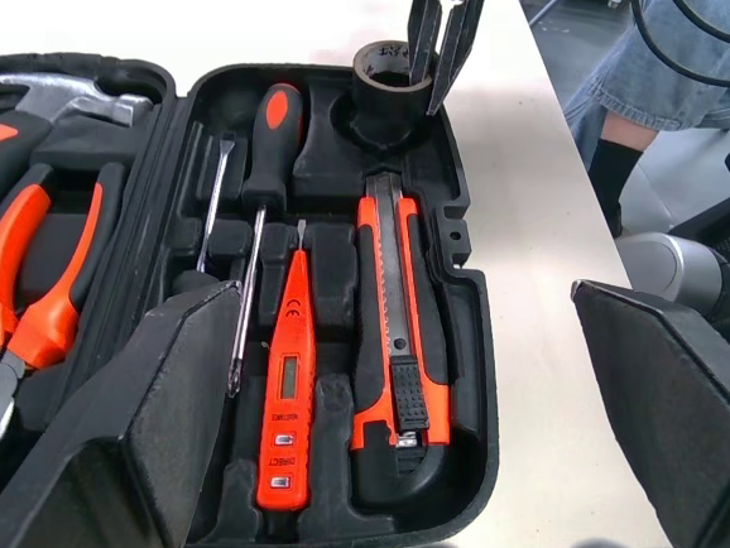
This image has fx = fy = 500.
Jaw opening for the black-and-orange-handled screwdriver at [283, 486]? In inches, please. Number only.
0.7
